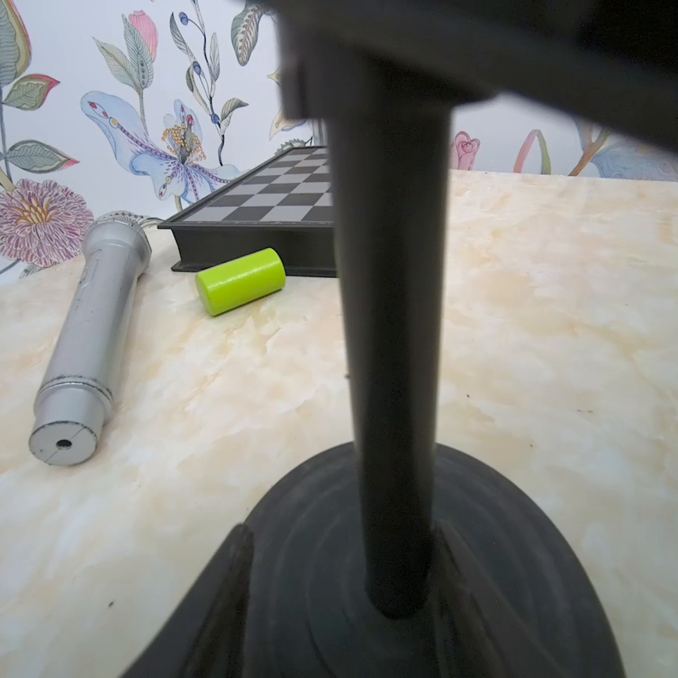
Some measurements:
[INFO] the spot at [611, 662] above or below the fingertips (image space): below
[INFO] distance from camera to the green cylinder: 26.3 cm
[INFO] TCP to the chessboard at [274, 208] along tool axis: 28.0 cm
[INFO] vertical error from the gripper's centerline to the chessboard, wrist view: up 2.7 cm
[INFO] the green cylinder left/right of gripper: left
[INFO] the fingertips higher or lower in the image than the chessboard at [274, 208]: lower
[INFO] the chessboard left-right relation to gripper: left
